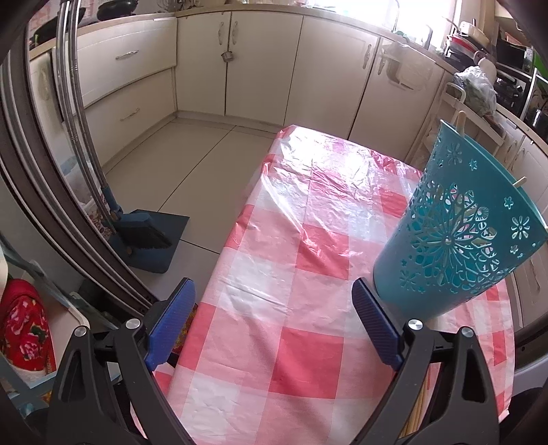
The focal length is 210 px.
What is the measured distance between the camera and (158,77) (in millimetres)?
875

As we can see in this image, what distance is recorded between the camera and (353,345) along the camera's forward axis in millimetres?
155

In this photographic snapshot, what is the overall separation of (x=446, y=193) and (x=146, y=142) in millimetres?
1381

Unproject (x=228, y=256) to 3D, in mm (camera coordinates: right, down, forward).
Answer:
(-41, 32, 192)

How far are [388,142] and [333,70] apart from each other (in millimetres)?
509

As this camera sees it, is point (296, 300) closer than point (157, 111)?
Yes

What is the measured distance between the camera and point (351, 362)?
0.473 ft

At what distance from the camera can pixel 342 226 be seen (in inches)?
9.45

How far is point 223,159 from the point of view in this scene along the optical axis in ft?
3.33

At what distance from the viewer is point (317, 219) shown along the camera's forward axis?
24.1 cm

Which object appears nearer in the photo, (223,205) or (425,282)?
(425,282)

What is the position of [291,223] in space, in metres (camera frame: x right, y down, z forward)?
(0.021, 0.001, 0.230)

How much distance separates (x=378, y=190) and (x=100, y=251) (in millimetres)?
466

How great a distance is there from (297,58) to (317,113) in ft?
1.10

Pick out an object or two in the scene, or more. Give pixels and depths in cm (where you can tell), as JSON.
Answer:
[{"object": "cloth", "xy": [295, 308], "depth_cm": 17.3}, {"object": "basket", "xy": [456, 240]}]

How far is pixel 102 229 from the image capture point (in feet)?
1.71

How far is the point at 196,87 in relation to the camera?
1058mm

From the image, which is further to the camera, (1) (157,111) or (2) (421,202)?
(1) (157,111)
